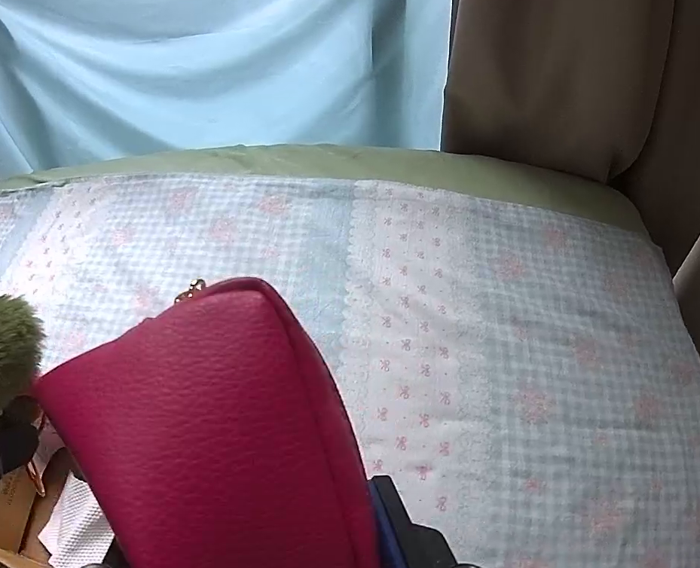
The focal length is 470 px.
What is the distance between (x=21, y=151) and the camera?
1.084 m

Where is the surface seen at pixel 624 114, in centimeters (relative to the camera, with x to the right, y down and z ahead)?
(47.8, -31.1, 66.0)

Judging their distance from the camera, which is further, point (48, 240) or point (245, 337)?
point (48, 240)

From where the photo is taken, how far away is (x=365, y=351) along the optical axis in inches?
21.78

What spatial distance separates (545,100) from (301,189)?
0.452 m

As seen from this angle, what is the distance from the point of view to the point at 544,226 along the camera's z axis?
27.16 inches

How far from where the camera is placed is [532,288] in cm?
61.5

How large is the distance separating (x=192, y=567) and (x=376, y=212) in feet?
2.167

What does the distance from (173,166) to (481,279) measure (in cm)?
57.9

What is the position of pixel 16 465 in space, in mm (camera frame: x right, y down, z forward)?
(-121, 62, 126)

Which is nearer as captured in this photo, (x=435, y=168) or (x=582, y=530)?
(x=582, y=530)

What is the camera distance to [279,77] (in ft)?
3.127

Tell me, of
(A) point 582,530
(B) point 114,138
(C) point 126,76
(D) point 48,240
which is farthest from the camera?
(B) point 114,138

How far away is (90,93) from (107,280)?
0.643 m

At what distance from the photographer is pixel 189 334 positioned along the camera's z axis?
8.7 centimetres

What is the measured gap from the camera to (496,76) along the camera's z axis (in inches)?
27.80

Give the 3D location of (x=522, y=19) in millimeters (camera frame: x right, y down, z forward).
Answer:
(285, -428, 610)

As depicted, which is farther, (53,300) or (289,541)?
(53,300)

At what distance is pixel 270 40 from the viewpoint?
880 mm

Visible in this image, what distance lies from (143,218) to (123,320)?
214mm

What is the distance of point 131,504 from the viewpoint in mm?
70

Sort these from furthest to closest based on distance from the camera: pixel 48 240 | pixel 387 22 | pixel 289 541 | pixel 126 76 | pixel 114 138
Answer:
pixel 114 138 > pixel 126 76 > pixel 387 22 > pixel 48 240 > pixel 289 541

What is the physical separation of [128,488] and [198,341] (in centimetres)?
3.2
